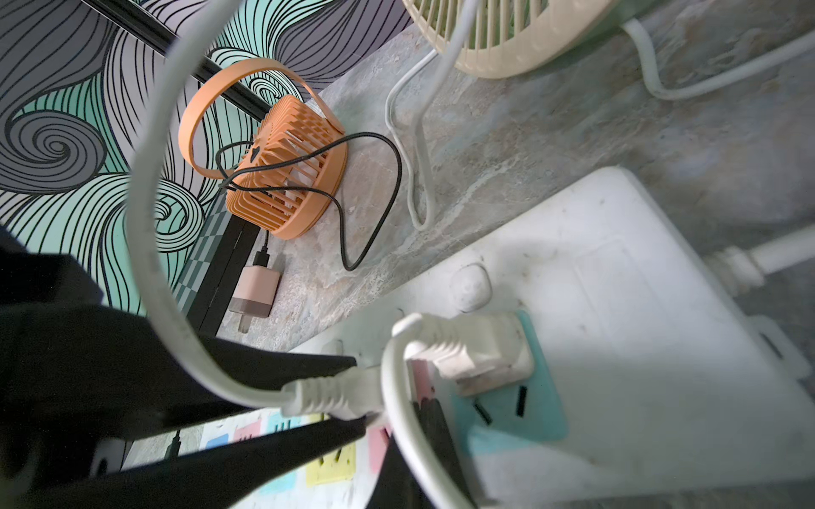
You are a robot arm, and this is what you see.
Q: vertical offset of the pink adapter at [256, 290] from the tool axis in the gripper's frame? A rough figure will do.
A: down 8 centimetres
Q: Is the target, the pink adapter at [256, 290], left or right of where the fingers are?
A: left
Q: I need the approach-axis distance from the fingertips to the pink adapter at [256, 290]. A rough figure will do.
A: about 18 centimetres
